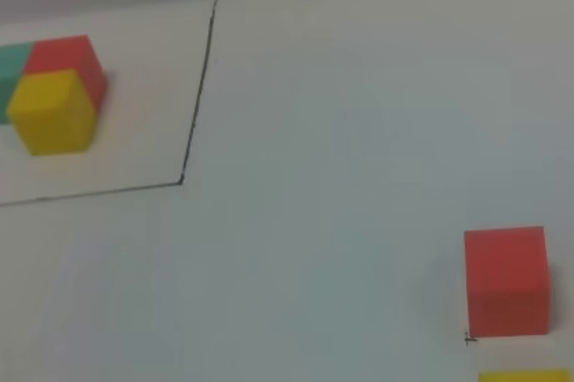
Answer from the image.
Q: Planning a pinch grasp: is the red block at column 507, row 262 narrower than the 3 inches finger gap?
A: Yep.
